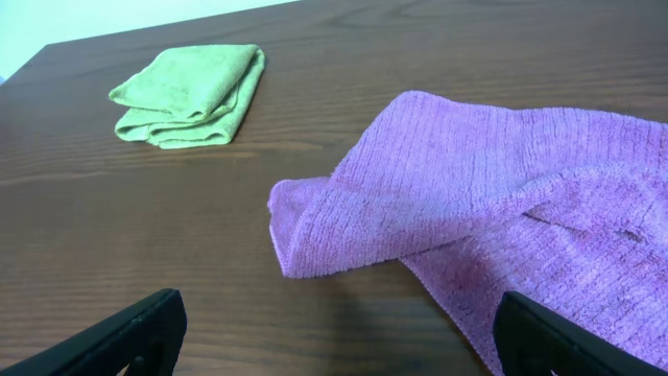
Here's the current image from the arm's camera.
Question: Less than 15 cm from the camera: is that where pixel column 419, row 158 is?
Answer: No

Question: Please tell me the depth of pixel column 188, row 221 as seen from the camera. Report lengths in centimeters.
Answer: 28.1 cm

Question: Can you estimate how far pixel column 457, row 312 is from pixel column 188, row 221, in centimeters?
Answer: 21.6 cm

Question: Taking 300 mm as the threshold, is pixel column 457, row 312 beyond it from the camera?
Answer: No

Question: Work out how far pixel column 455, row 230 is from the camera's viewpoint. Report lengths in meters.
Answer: 0.210 m

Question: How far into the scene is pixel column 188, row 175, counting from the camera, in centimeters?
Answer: 31.6 cm

